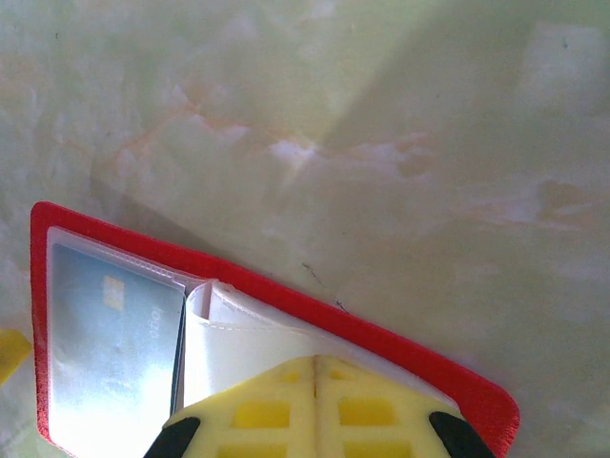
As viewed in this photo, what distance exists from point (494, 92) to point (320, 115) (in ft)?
0.127

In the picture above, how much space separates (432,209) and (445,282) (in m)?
0.017

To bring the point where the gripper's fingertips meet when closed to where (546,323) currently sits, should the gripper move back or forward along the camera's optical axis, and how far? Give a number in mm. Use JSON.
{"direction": "back", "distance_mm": 17}

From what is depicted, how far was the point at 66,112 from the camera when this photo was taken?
0.140 m

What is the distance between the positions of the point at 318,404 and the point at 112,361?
3.70 inches

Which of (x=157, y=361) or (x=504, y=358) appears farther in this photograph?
(x=157, y=361)

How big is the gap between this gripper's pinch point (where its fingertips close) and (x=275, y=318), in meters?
0.017

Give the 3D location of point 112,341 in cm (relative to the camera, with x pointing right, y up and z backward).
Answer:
(-6.7, -3.8, -12.6)

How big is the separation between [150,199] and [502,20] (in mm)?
111

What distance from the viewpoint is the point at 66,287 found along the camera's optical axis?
0.128 meters

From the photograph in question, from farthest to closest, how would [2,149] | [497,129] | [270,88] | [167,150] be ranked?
1. [2,149]
2. [167,150]
3. [270,88]
4. [497,129]

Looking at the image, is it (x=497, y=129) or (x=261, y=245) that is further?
(x=261, y=245)

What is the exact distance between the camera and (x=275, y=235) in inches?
4.10

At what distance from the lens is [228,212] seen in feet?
0.364

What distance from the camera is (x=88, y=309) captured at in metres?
0.127

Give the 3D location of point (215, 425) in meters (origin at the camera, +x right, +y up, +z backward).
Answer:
(-0.015, -0.033, -0.062)

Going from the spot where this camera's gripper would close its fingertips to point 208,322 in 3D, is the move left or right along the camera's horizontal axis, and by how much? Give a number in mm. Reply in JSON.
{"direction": "left", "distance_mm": 30}

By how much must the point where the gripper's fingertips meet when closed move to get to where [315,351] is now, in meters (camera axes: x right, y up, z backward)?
(0.000, 0.005, -0.002)

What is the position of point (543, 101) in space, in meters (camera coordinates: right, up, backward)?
(0.045, 0.024, -0.070)

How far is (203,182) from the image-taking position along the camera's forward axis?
113 mm

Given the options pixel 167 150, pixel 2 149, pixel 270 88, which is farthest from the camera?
pixel 2 149

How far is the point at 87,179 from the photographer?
0.463ft

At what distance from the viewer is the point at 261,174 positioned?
10.3 cm

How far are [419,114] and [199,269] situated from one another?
0.247 ft

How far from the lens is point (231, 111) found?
0.105 m

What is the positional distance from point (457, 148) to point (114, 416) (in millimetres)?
145
